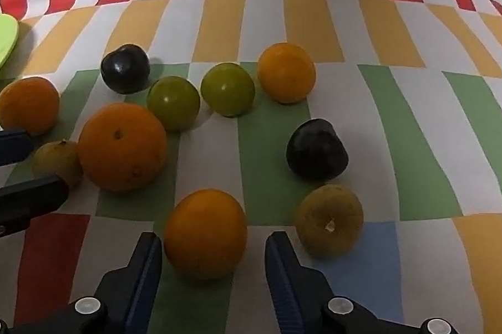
Which direction, left or right, is a sideways-moving arm going if it passes over the small orange at 204,232 before the big orange at 123,147? Left.
Putting the small orange at 204,232 and the big orange at 123,147 in a lunchbox without changing their sideways order in the image, on which side does the big orange at 123,147 end up: left or right? Left.
